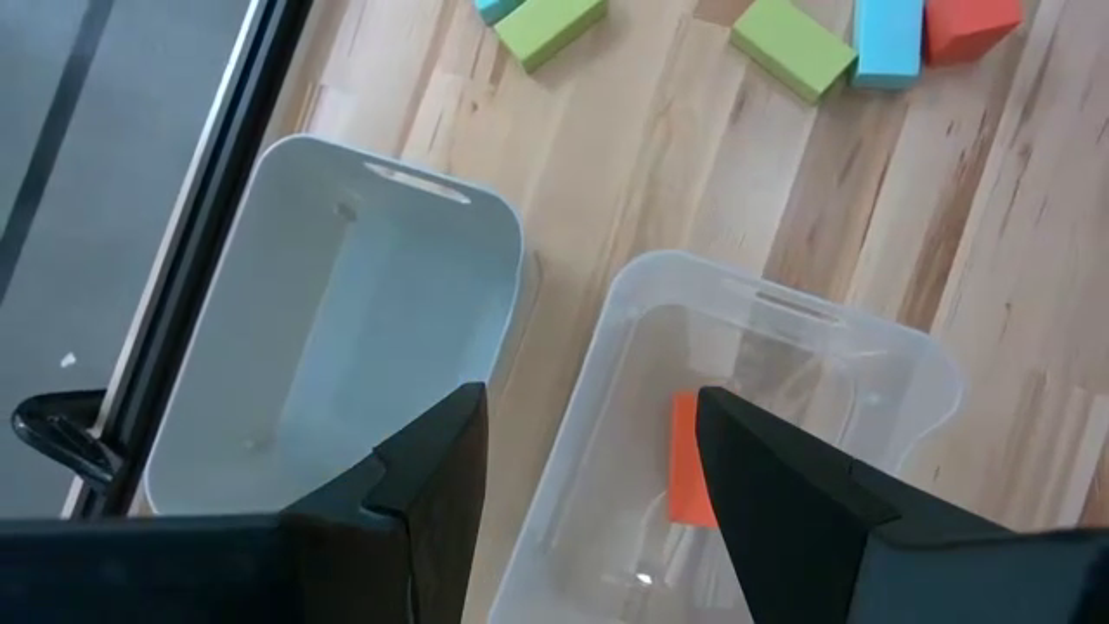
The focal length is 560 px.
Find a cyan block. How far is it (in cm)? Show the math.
Location: (875, 75)
Edges: (855, 42), (920, 45)
Apparent size = √((920 - 855)² + (45 - 42)²) = 65 px
True size ≈ 3.2 cm
Depth = focal length · true size / apparent size = 560 · 3.2 / 65 = 27.6 cm
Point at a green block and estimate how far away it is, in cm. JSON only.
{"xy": [538, 35], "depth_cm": 32.0}
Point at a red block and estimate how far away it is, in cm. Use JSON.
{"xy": [967, 25], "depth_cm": 26.9}
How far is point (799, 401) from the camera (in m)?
0.295
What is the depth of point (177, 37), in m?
1.397
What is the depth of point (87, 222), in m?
1.403
